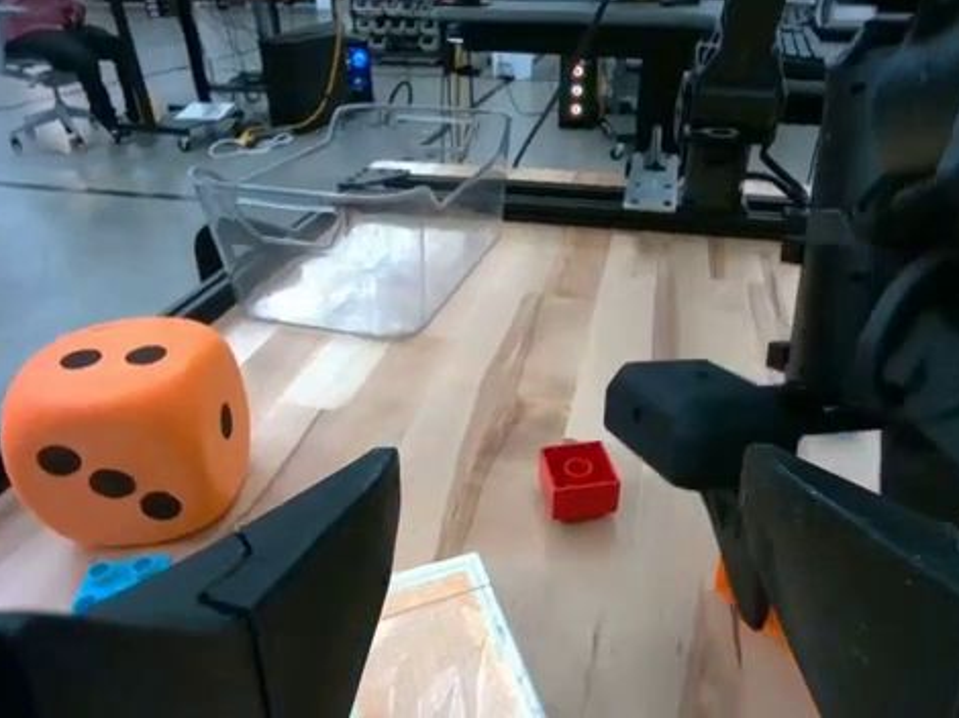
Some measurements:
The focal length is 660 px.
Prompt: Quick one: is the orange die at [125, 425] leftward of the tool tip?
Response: yes

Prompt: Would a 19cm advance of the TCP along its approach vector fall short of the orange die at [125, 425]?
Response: no

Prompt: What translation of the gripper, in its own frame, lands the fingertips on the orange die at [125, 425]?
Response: left 17.1cm, down 6.3cm and forward 14.6cm

